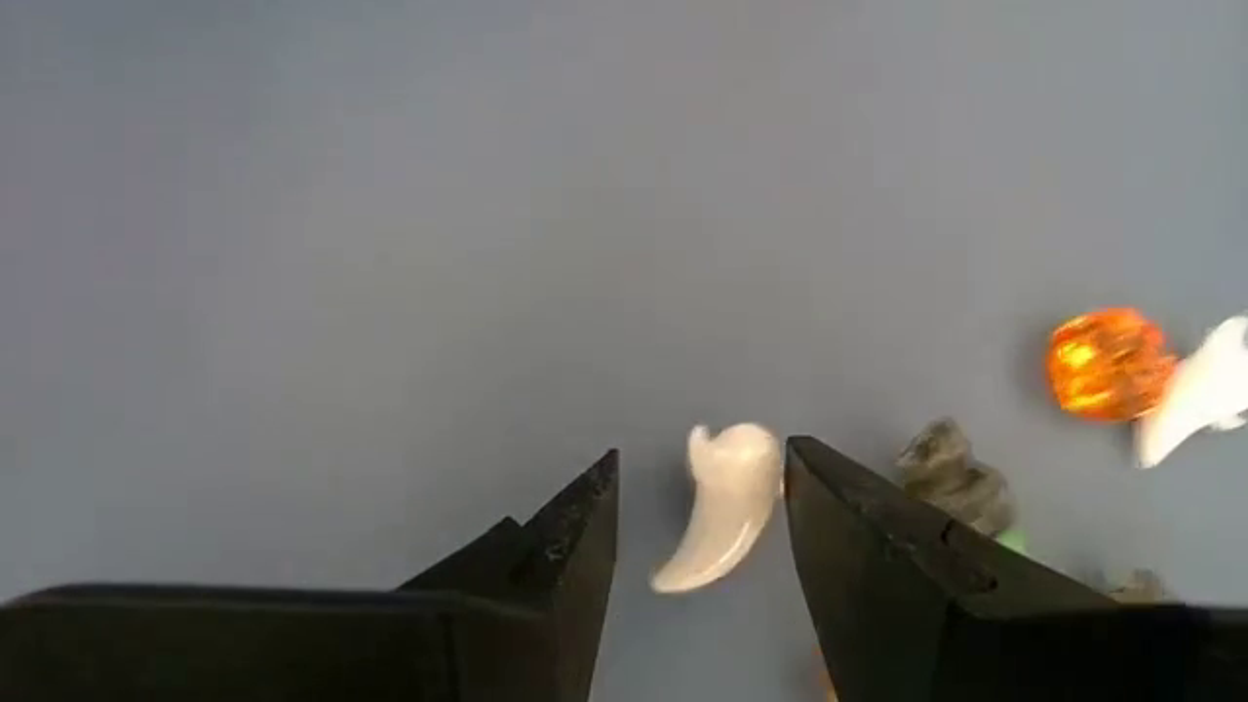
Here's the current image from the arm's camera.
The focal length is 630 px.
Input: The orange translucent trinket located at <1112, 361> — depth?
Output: 130 millimeters
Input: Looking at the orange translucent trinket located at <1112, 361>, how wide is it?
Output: 26 millimeters
